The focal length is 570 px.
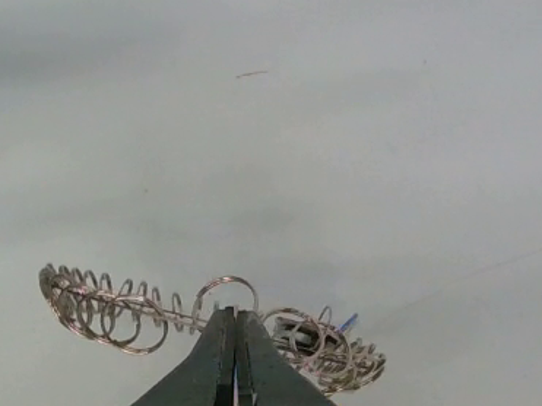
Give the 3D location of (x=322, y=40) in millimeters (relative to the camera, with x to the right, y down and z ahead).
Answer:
(40, -129, 471)

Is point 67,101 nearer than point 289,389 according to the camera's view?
No

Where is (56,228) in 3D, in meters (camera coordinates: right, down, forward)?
(-0.141, 0.017, 0.368)

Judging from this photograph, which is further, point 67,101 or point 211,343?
point 67,101

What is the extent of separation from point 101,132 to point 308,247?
166 mm

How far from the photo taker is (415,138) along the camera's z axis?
460 millimetres

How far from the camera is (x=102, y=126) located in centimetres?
40.1

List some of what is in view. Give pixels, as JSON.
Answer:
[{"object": "keyring", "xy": [107, 304]}]

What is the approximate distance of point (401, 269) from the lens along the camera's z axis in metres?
0.416

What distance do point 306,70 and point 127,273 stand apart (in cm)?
21.1

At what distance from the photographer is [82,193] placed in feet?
1.249

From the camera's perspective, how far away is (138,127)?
40.7cm

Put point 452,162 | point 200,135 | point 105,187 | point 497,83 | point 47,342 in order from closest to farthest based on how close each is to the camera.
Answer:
point 47,342 → point 105,187 → point 200,135 → point 452,162 → point 497,83

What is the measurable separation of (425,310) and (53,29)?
13.27 inches

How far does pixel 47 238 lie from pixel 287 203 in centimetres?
16.6

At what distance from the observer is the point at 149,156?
1.317 feet

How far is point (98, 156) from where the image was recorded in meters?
0.393

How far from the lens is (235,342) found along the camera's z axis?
11.4 centimetres
